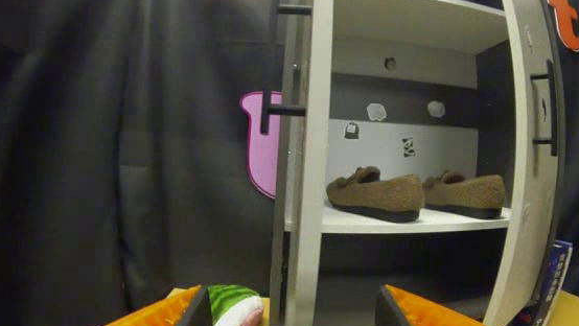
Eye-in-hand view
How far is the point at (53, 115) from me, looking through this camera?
approximately 51.6cm

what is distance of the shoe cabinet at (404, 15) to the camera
approximately 58.5cm

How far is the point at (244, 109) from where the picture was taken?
approximately 80.9cm

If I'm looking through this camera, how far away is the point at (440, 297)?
approximately 56.4cm

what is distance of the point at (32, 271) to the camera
approximately 45.7cm

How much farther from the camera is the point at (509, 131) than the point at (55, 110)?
approximately 10.1cm

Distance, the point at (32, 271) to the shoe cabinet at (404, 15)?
approximately 92.6cm

